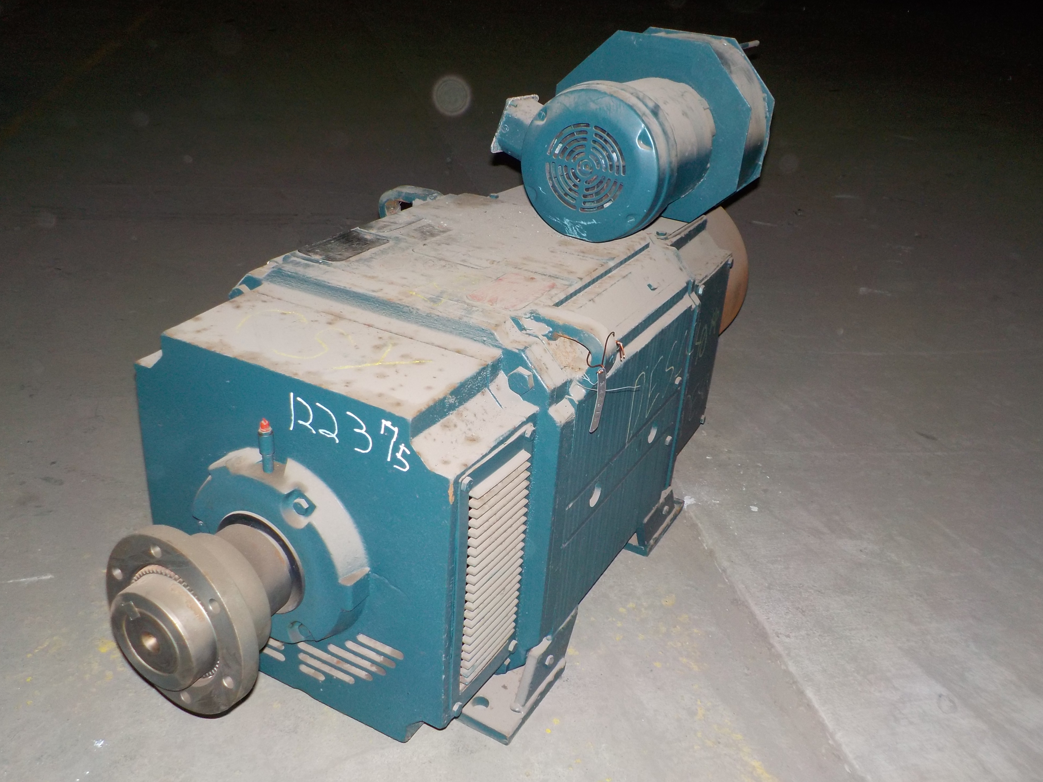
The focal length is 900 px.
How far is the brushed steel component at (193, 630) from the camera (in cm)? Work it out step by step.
Edge pixels: (106, 590), (302, 590)
True span ≈ 18.8 cm
Span in the image = 302 - 106 = 196 px
Depth = focal length · true span / span in the image = 900 · 18.8 / 196 = 86.3 cm
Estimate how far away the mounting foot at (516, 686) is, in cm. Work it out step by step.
Edge pixels: (578, 608), (468, 726)
True span ≈ 19.5 cm
Span in the image = √((578 - 468)² + (726 - 608)²) = 161 px
Depth = focal length · true span / span in the image = 900 · 19.5 / 161 = 109.0 cm
